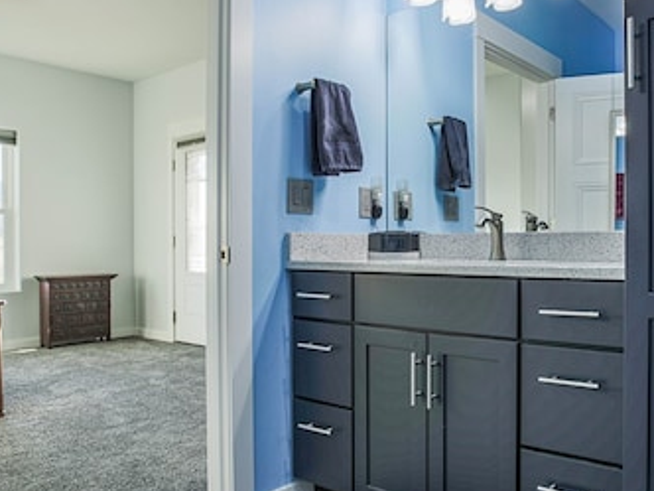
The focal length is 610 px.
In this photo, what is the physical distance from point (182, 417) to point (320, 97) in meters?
2.06

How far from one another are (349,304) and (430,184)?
0.71 m

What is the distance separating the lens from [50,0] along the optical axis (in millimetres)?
4468

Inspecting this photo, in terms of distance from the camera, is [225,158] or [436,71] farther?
[436,71]

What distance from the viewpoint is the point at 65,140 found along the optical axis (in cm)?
618

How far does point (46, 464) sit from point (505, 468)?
6.83ft

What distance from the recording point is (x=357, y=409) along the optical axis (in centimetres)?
202

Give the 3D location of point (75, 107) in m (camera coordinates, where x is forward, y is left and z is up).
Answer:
(6.24, 2.33, 1.31)

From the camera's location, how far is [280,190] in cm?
221

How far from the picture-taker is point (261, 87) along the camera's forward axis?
6.98ft

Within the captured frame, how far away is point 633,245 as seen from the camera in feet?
4.26

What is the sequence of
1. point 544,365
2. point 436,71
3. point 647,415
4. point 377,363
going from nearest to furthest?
point 647,415 → point 544,365 → point 377,363 → point 436,71

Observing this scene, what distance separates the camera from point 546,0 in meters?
2.14

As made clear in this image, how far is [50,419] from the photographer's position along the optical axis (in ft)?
11.6

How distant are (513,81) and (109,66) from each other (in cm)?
474

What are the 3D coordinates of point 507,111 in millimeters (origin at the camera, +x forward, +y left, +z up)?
(2273, -699, 516)

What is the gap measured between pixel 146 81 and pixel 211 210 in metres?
4.82

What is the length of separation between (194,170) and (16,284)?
185cm

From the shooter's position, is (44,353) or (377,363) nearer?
(377,363)

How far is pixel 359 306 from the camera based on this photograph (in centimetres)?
201

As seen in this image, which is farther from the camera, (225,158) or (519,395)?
(225,158)

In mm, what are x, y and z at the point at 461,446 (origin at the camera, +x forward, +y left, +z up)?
(1726, -395, -582)

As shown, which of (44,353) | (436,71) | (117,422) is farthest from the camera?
(44,353)
